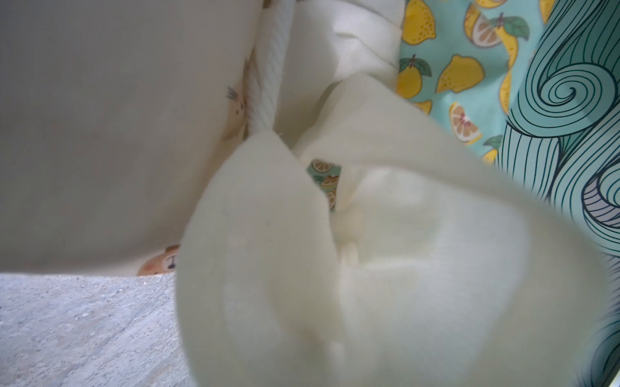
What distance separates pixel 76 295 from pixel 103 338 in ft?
0.130

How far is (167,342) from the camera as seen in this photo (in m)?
0.185

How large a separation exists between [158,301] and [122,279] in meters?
0.034

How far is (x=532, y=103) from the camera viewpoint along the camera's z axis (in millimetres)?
471

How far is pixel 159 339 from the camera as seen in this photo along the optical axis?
17.9 centimetres

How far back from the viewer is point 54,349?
134 millimetres

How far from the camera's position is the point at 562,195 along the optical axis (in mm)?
437

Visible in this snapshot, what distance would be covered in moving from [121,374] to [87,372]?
0.024m

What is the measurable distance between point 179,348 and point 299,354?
188mm

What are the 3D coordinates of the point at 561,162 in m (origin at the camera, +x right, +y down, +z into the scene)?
(0.523, -0.064, 0.442)

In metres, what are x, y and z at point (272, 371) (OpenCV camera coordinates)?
(-0.010, 0.050, 0.066)

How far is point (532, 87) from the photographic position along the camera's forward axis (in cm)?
47.3

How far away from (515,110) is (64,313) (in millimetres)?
758

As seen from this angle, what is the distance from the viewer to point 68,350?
139mm

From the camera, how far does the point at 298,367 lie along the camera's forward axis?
0.066 meters

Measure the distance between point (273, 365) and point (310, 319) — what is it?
0.056 feet

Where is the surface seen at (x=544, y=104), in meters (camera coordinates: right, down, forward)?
(0.507, -0.183, 0.460)

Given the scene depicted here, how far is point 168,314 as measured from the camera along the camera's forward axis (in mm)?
178
